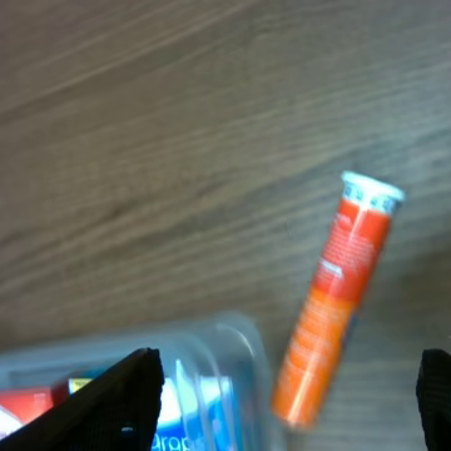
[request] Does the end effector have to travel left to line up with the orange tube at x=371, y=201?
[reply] No.
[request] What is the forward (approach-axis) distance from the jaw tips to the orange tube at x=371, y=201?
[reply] 113 mm.
